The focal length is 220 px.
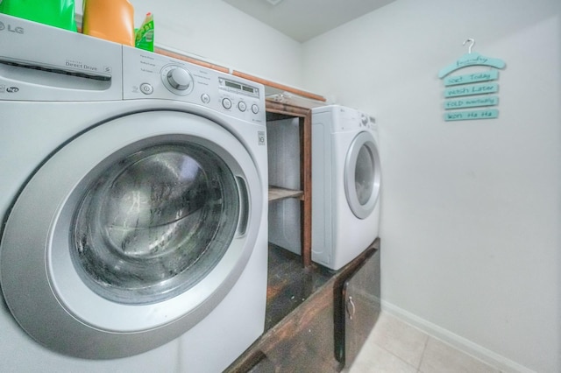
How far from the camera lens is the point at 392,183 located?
4.75 feet

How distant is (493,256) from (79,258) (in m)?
1.72

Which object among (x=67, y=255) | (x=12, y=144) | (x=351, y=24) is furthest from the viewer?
(x=351, y=24)

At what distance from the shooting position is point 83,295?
43 centimetres

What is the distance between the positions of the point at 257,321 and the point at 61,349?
47 cm

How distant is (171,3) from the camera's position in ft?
3.94

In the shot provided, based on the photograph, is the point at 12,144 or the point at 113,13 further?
the point at 113,13

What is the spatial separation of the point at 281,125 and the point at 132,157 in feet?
2.89

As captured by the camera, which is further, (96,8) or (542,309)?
(542,309)

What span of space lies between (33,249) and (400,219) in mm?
1617

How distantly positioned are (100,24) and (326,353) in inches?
57.2

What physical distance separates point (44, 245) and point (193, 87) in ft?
1.37

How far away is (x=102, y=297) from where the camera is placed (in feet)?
1.50

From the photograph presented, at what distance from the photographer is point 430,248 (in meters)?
1.33

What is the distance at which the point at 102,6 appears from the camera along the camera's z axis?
56 centimetres

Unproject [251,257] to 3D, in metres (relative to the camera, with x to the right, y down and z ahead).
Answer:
(-0.09, 0.22, 0.67)

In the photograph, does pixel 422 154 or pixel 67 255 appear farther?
pixel 422 154

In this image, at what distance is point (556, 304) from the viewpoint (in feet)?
3.29

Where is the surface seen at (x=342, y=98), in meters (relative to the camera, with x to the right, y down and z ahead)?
(0.48, -0.68, 1.67)

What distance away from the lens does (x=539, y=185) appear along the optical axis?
101 cm

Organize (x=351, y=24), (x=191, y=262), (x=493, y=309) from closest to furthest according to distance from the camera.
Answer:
(x=191, y=262) → (x=493, y=309) → (x=351, y=24)

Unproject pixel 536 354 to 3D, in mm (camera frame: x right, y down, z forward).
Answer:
(1252, 819, 1053)

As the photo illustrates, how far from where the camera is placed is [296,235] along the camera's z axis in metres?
1.27
